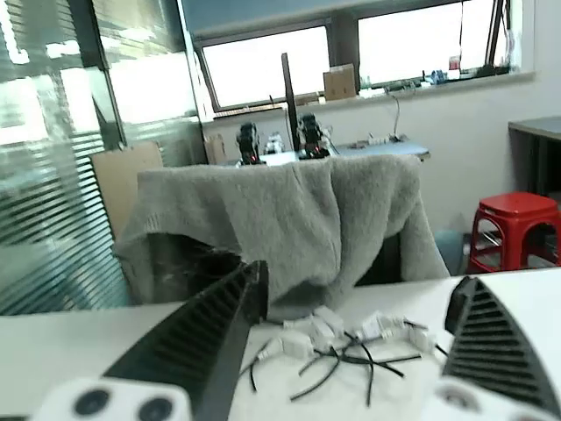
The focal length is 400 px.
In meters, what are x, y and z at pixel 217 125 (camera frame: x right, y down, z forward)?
(-0.348, -0.472, 2.369)

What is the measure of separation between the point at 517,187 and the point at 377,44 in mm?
1102

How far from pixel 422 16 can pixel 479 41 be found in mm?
332

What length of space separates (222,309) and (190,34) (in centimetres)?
240.6

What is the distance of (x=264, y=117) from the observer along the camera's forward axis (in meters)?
2.358

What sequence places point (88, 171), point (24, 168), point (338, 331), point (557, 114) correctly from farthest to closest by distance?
point (557, 114) > point (88, 171) > point (24, 168) > point (338, 331)

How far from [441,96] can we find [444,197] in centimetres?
57.1

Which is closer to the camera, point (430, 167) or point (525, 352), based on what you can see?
point (525, 352)

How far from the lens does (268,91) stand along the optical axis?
2.328 metres

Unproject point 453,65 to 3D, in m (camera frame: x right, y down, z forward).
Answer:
(0.958, -0.755, 2.161)

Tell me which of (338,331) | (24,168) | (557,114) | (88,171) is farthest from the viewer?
(557,114)

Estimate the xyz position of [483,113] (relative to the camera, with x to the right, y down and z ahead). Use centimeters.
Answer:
(110.3, -48.8, 213.1)

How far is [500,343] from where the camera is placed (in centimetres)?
8.9

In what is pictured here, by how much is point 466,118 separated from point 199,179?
1.990m

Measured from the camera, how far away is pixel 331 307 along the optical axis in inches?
22.70

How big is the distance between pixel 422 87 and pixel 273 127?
84.5 cm

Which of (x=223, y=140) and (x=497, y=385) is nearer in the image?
(x=497, y=385)

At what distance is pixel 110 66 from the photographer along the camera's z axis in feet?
4.406

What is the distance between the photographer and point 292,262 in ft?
1.756

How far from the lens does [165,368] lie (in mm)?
84

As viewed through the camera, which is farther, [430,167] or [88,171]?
[430,167]

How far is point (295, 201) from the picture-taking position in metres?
0.504

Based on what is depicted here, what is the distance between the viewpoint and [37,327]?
0.726 metres
